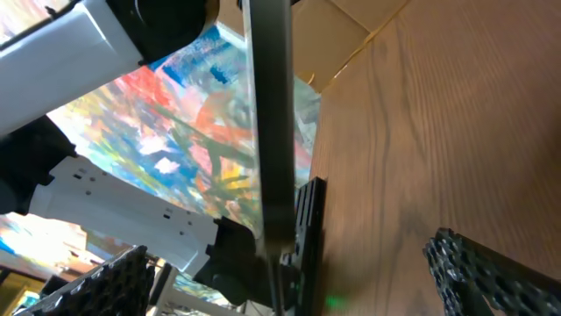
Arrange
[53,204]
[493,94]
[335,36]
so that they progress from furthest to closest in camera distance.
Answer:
[335,36] > [493,94] > [53,204]

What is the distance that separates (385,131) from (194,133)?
826mm

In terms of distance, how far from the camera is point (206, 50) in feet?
2.699

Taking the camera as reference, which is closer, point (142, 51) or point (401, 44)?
point (142, 51)

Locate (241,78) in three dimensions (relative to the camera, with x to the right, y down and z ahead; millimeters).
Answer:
(-112, -240, 874)

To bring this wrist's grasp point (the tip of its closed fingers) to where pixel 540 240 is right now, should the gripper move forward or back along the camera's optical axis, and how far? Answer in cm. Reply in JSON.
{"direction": "forward", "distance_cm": 11.6}

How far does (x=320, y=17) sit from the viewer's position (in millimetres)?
688

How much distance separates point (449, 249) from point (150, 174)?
1466mm

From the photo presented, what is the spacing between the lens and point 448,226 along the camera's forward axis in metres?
0.280

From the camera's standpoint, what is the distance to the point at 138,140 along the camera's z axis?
1202 millimetres

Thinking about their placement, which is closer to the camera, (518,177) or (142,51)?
(142,51)

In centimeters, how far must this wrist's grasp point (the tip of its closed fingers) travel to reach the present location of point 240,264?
28.7

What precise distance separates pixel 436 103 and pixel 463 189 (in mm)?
143

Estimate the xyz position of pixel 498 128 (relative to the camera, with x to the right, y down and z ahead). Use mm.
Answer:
(222, -28, 283)

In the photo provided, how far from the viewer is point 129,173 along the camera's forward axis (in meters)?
1.409

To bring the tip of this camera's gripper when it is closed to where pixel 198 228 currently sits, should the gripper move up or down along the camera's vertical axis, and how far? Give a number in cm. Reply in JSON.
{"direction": "down", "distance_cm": 5.4}

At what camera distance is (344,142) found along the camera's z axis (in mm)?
552

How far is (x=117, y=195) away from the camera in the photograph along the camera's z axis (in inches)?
12.55

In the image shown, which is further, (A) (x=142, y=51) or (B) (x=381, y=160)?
(B) (x=381, y=160)

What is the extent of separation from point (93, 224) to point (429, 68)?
1.615 ft

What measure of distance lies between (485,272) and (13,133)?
0.381m

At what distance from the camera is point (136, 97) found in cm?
101.7

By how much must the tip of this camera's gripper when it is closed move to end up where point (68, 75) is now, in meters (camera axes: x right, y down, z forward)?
(-0.164, -0.098, 0.126)

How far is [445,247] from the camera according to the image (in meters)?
0.085

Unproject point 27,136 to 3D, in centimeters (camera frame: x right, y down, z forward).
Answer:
(-25.7, -2.1, 28.9)

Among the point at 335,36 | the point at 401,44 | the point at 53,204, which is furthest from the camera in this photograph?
the point at 335,36

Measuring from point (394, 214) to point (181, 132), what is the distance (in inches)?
37.22
